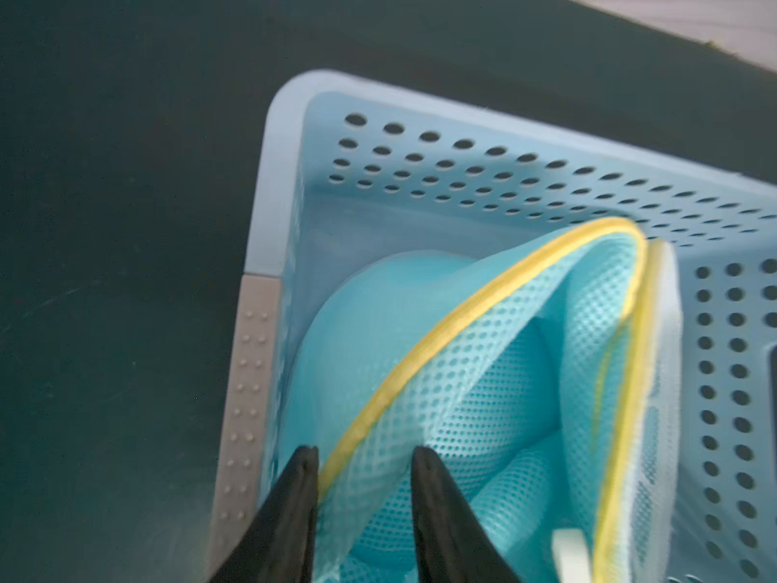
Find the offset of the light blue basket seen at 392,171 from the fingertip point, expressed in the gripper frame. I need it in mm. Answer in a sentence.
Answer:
Travel 12 mm to the right, 62 mm up and 96 mm forward.
